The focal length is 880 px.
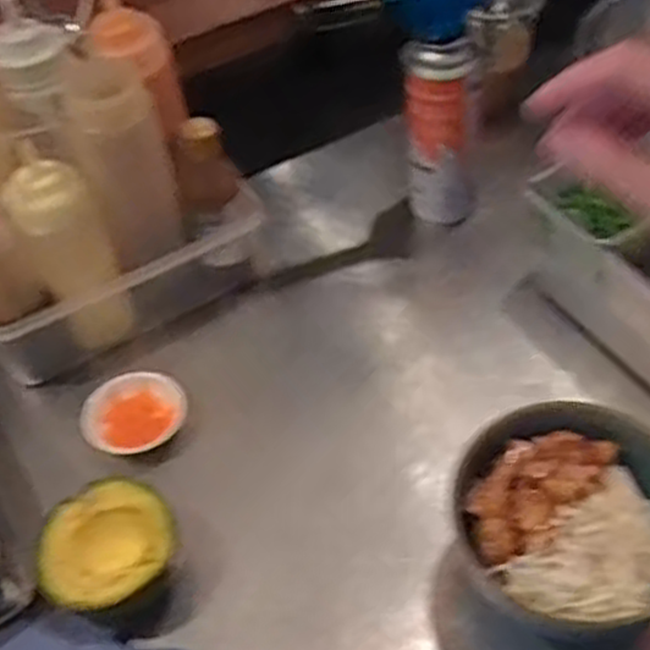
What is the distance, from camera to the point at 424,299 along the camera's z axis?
0.73m

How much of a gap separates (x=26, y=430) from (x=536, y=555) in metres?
0.45

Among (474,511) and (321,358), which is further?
(321,358)

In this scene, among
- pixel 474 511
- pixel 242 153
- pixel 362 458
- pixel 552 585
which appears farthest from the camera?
pixel 242 153

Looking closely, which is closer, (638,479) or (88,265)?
(638,479)

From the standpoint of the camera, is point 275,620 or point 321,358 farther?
point 321,358

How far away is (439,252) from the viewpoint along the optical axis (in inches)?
32.68

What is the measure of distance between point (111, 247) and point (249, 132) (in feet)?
2.44

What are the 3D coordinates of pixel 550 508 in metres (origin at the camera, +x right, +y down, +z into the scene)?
(0.142, 0.116, 0.548)

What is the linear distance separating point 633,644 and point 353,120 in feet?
3.03

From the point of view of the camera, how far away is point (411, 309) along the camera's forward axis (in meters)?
0.72

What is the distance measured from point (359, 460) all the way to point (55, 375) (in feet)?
0.90

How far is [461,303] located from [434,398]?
0.09m

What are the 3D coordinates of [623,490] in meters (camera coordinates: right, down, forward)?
(0.197, 0.109, 0.572)

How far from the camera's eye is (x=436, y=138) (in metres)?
0.75

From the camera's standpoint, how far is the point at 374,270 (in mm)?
823

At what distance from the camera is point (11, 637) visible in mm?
578

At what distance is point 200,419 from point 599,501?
0.32 metres

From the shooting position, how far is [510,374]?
702 mm

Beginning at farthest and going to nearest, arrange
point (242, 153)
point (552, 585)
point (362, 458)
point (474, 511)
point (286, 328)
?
1. point (242, 153)
2. point (286, 328)
3. point (362, 458)
4. point (474, 511)
5. point (552, 585)

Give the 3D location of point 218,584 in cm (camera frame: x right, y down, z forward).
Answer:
(-7.7, 18.6, 63.0)

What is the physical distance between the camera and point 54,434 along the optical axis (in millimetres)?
762

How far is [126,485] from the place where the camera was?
23.94 inches
